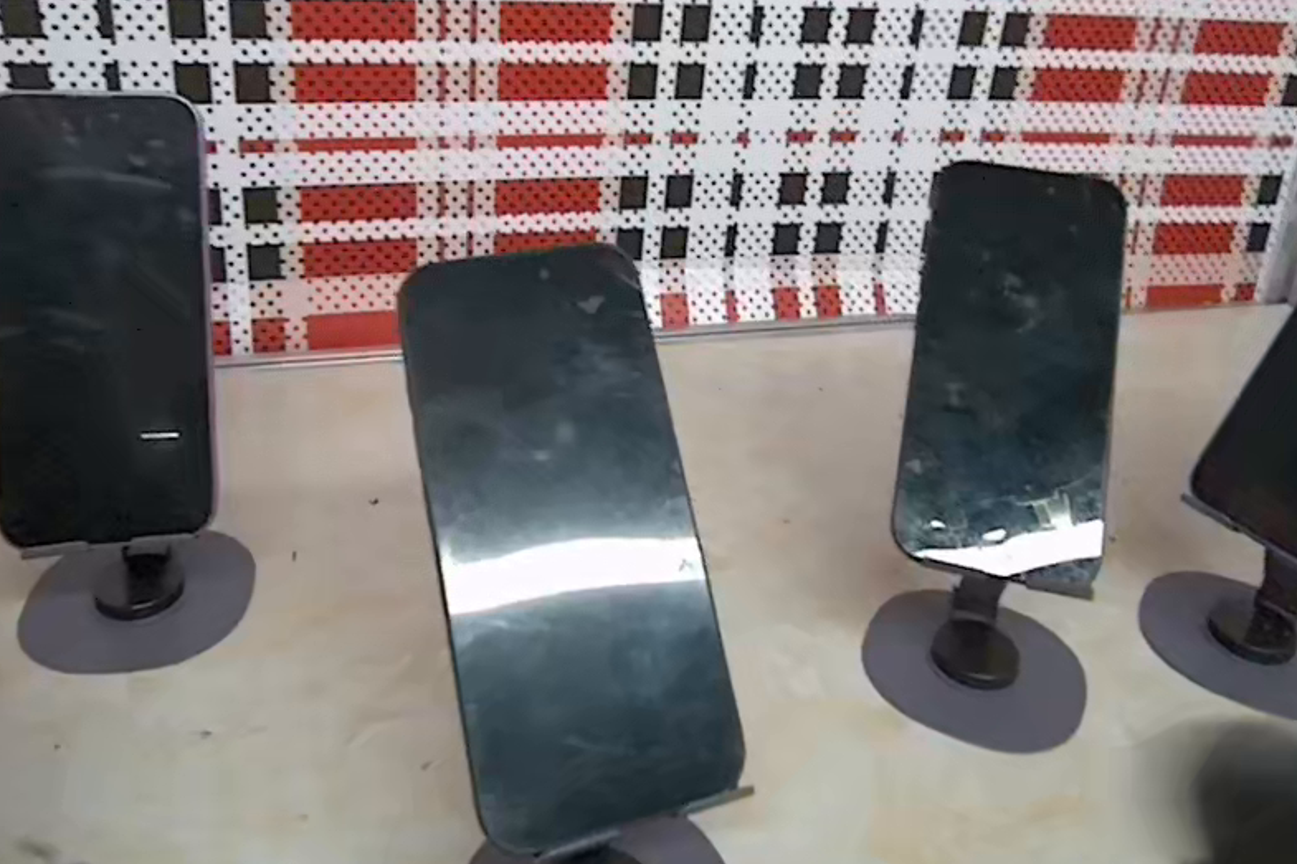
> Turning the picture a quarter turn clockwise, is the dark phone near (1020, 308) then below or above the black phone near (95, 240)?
below
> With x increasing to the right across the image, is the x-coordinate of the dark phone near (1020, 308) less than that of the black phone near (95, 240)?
no
